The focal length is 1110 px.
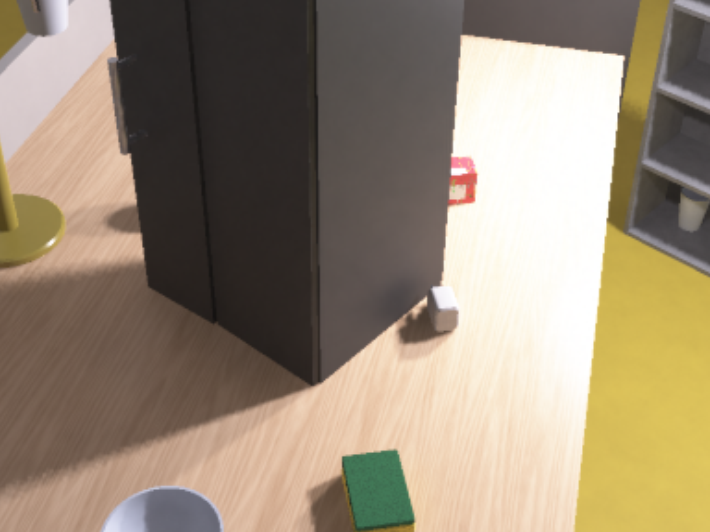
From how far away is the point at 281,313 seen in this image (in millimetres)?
1221

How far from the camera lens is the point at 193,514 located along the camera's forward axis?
1102 mm

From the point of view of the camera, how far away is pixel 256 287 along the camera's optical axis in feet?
4.04

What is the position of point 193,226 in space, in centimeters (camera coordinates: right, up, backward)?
(-18.0, 4.5, -124.3)

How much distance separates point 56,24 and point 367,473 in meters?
0.64

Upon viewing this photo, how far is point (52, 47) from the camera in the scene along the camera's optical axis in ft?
5.41

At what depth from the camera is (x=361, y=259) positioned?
120.6 cm

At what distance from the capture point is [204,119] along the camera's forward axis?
3.725 feet

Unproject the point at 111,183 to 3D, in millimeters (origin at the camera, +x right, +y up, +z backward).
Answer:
(-337, 114, -1541)

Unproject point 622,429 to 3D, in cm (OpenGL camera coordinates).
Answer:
(53.8, -32.9, -224.9)

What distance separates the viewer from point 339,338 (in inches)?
49.02

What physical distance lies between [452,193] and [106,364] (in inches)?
20.30

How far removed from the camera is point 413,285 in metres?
1.33

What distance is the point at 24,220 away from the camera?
1.45 meters

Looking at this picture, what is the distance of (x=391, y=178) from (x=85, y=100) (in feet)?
2.33

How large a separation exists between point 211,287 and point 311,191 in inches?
10.33
